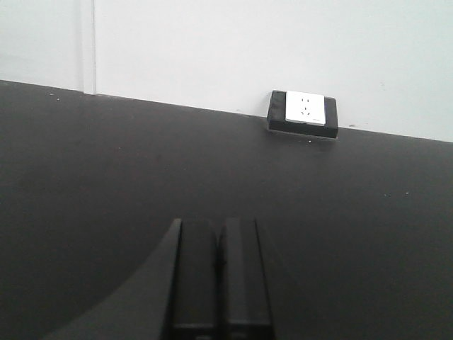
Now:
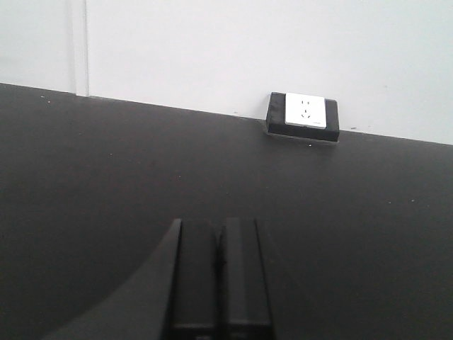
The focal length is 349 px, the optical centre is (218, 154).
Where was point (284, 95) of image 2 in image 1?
[284, 93]
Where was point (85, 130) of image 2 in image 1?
[94, 126]
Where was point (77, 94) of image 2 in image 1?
[84, 92]
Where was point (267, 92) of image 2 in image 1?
[269, 90]
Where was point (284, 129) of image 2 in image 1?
[284, 126]
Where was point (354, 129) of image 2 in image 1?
[353, 126]
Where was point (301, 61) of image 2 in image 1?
[301, 61]
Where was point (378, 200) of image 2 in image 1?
[374, 192]
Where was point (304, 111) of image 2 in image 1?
[304, 108]
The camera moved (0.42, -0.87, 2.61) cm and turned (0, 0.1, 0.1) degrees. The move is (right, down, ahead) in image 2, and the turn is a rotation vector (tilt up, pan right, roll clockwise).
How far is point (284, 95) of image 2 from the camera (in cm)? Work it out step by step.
Same point in image 1: (284, 93)
Lens distortion: small
With the camera's turn undone = (284, 93) rotated by (0, -0.1, -0.1) degrees = (283, 93)
Shift in y = 93 - 95 = -2 px, too small to triangulate
Estimated depth ~ 78.6 cm
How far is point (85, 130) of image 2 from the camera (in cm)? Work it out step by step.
Same point in image 1: (94, 126)
Lens distortion: small
With the camera's turn undone = (94, 126) rotated by (0, -0.1, -0.1) degrees = (93, 126)
Shift in x = 93 - 85 = 8 px, too small to triangulate
Estimated depth ~ 63.6 cm
